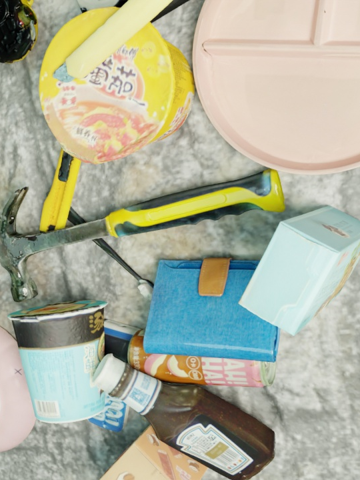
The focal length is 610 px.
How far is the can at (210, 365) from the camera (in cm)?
64.5
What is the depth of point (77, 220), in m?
0.69
